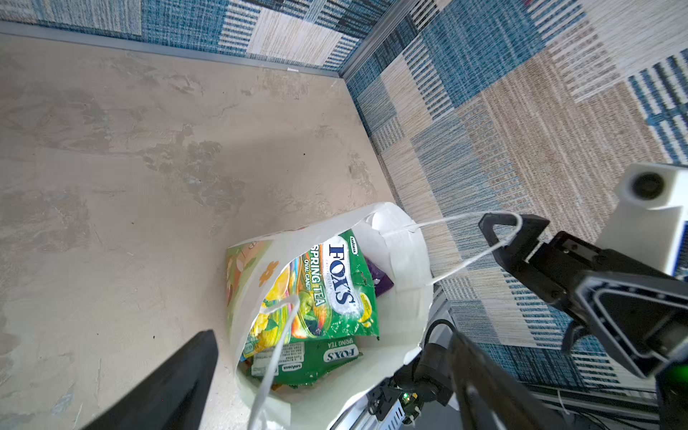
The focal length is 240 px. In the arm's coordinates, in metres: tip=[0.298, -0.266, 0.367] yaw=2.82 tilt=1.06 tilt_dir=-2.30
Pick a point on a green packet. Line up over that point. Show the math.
Green packet: at (309, 359)
Going straight down, the gripper lands at: (188, 339)
Error right in the picture ~ 0.103 m
Error up in the picture ~ -0.019 m
Picture right, in the arm's axes = (cos(yaw), sin(yaw)) = (cos(2.82), sin(2.82)) = (-0.949, 0.316)
Picture up, in the arm's axes = (-sin(yaw), cos(yaw)) = (-0.316, -0.949)
Move = error right * picture right + error up * picture up = 0.103 * (-0.949, 0.316) + (-0.019) * (-0.316, -0.949) = (-0.092, 0.051) m
New position = tip + move = (0.298, -0.266) + (-0.092, 0.051) = (0.206, -0.215) m
Length of the move = sqrt((-0.092)**2 + 0.051**2) = 0.105 m
Lined up to begin with (within 0.02 m)? 0.105 >= 0.02, so no
